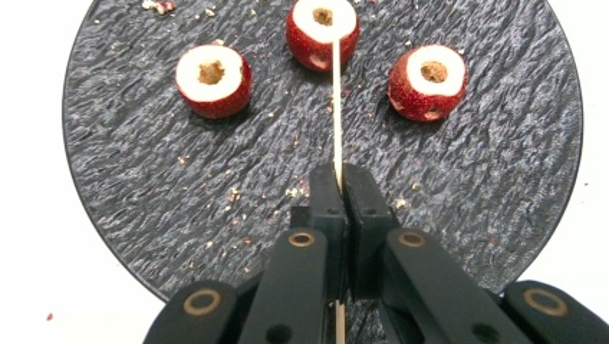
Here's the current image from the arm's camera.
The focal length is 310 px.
(1) Let me know whether the red cored fruit at pixel [428, 73] exceeds 1cm in width.
(A) Yes
(B) No
Solution: (A) Yes
(2) Work out how far the red cored fruit at pixel [428, 73] is from the camera's viewpoint.
(A) 6.0cm
(B) 12.6cm
(C) 2.9cm
(D) 1.4cm
Solution: (B) 12.6cm
